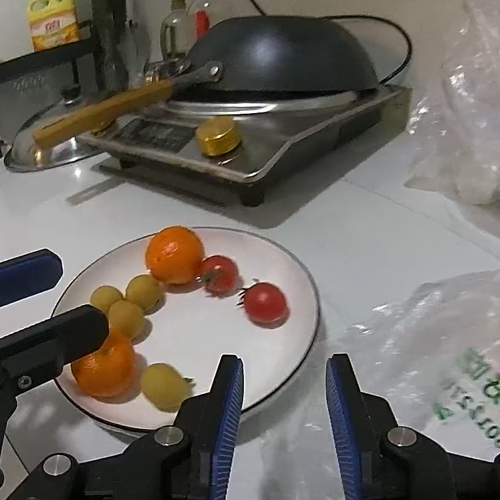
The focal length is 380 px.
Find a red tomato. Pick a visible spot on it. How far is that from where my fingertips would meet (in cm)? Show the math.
Where the fingertips would meet: pixel (286, 370), depth ~ 12.9 cm
Red tomato: pixel (266, 305), depth ~ 23.5 cm
Forward = object depth - fingertip depth = 23.5 - 12.9 = 10.6 cm
Right of the fingertips ~ -1.2 cm
Down from the fingertips ~ -1.2 cm
Straight-line distance = sqrt(forward**2 + right**2 + down**2) = sqrt(10.6**2 + (-1.2)**2 + (-1.2)**2) = 10.7 cm
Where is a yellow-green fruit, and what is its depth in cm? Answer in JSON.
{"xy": [161, 383], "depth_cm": 18.6}
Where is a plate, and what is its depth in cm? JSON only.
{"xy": [195, 328], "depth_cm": 24.5}
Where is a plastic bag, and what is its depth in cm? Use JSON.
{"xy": [443, 352], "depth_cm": 21.5}
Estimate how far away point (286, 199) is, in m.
0.401
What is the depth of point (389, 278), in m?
0.296
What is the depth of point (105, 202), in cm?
41.1
